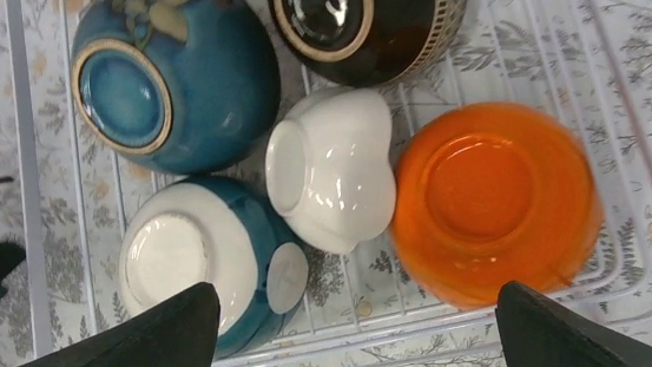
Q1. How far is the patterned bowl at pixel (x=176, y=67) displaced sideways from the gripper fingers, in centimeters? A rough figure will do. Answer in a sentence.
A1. Seen from the wrist camera, the patterned bowl at pixel (x=176, y=67) is offset from the fingertips by 9 cm to the left.

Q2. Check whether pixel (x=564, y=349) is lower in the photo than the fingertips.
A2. Yes.

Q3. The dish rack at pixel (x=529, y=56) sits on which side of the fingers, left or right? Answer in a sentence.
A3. For alignment with the dish rack at pixel (x=529, y=56), the direction of travel is right.

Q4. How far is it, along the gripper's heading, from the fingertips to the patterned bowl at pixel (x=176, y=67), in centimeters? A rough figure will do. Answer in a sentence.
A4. The forward offset of the patterned bowl at pixel (x=176, y=67) from the gripper's fingertips along the gripper's axis is 14 cm.

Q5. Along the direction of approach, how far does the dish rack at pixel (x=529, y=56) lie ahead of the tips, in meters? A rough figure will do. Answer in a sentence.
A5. The along-axis distance from the fingertips to the dish rack at pixel (x=529, y=56) works out to 0.20 m.

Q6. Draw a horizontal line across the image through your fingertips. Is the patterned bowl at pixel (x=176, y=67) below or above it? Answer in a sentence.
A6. The patterned bowl at pixel (x=176, y=67) appears above the fingertips in the image.

